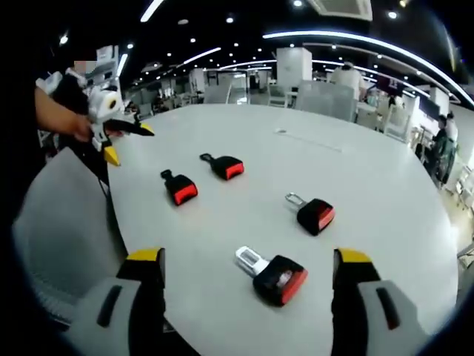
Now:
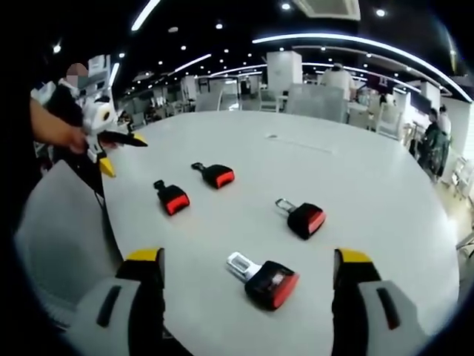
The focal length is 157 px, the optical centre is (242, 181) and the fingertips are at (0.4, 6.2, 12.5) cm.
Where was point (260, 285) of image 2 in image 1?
[268, 280]
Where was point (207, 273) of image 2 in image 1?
[214, 266]
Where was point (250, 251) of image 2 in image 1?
[259, 246]
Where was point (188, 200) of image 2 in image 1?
[196, 191]
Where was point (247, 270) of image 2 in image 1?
[256, 264]
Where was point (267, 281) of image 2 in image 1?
[276, 277]
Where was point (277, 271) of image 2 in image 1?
[286, 266]
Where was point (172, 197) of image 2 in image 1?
[180, 187]
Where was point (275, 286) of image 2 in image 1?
[284, 282]
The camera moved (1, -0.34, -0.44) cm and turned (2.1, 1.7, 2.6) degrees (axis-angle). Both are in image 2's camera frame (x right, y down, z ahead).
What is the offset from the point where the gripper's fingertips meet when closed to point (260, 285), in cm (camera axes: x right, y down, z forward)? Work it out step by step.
Match in image 1: (268, 280)
Lens distortion: too large to triangulate
Estimated depth ≈ 13.5 cm
Right of the camera ≈ 1.8 cm
Down from the camera ≈ 10.6 cm
From the fingertips = (right, down, depth) - fingertips = (1.8, 10.6, 13.5) - (0.4, 6.2, 12.5) = (1.4, 4.4, 1.0) cm
Between the fingers? no
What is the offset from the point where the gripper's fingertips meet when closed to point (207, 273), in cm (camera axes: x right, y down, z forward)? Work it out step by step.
Match in image 1: (214, 266)
Lens distortion: too large to triangulate
Estimated depth ≈ 17.8 cm
Right of the camera ≈ -4.8 cm
Down from the camera ≈ 12.1 cm
From the fingertips = (right, down, depth) - fingertips = (-4.8, 12.1, 17.8) - (0.4, 6.2, 12.5) = (-5.2, 5.9, 5.3) cm
Between the fingers? no
